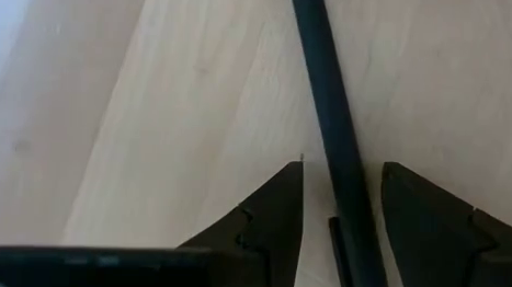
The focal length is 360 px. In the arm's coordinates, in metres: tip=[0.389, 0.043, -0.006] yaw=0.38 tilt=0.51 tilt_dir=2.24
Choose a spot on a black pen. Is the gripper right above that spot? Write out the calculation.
Black pen: at (323, 104)
Where the gripper would land: (333, 179)
Gap right in the picture ≈ -0.002 m
Gap up in the picture ≈ 0.024 m
Picture right, in the arm's axes = (cos(yaw), sin(yaw)) = (cos(0.38), sin(0.38)) = (0.929, 0.371)
Picture up, in the arm's axes = (-sin(yaw), cos(yaw)) = (-0.371, 0.929)
Move = gap right × picture right + gap up × picture up = -0.002 × (0.929, 0.371) + 0.024 × (-0.371, 0.929) = (-0.011, 0.022) m
New position = tip + move = (0.389, 0.043) + (-0.011, 0.022) = (0.378, 0.065) m
Distance to move = √((-0.011)² + 0.022²) = 0.025 m
Lined up (within 0.02 m)? 0.025 ≥ 0.02, so no
